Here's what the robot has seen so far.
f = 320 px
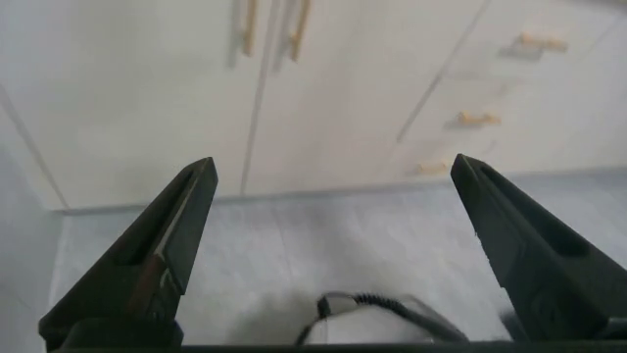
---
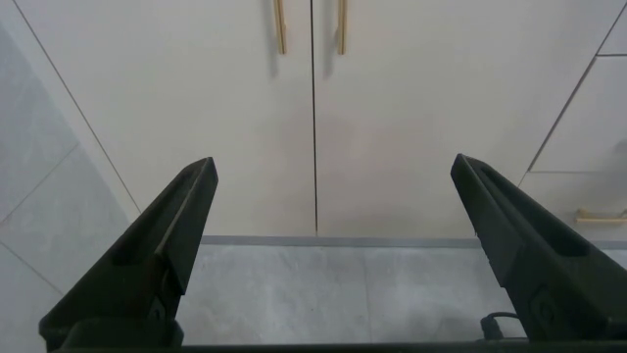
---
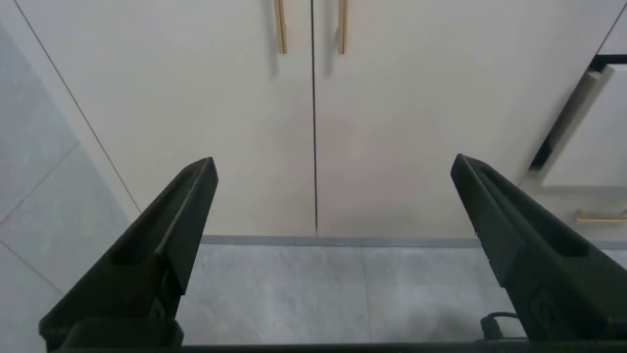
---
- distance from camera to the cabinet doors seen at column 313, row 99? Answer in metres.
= 0.500
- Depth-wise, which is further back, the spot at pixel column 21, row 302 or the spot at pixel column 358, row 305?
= spot at pixel column 358, row 305
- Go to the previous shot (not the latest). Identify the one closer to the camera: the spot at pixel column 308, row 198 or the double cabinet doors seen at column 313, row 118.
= double cabinet doors seen at column 313, row 118
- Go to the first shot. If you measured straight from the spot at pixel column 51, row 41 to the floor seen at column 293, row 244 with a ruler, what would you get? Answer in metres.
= 0.695
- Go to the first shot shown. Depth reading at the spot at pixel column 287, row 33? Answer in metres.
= 0.523
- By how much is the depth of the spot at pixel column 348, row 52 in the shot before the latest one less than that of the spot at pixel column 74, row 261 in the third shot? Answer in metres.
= 0.125
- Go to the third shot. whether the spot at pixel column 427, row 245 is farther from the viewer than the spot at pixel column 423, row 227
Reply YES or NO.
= YES
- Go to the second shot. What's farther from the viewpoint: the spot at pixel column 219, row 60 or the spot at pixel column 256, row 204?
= spot at pixel column 256, row 204
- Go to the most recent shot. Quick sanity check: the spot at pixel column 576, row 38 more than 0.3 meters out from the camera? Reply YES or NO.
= YES
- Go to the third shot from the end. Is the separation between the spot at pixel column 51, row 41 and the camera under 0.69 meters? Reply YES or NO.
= YES
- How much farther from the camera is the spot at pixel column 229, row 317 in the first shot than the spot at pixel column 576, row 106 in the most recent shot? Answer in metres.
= 0.277
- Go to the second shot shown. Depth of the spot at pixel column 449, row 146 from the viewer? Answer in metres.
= 0.551
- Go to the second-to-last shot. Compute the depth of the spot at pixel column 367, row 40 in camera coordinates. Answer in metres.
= 0.433
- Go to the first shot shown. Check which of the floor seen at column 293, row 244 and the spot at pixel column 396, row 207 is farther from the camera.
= spot at pixel column 396, row 207
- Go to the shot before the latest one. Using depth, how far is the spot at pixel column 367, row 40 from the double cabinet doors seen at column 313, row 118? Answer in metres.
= 0.146
